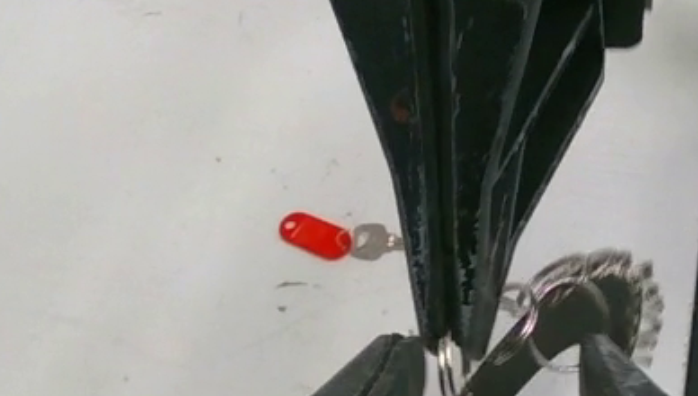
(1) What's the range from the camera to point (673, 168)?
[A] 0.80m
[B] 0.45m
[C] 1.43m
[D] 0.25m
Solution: B
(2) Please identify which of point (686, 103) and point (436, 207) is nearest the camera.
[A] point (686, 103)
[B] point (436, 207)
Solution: B
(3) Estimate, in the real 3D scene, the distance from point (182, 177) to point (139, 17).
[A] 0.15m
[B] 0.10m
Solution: A
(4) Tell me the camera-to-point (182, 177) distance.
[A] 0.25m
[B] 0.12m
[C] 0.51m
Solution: C
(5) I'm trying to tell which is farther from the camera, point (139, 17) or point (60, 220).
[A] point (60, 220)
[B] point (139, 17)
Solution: B
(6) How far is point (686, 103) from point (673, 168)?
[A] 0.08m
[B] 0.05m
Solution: B
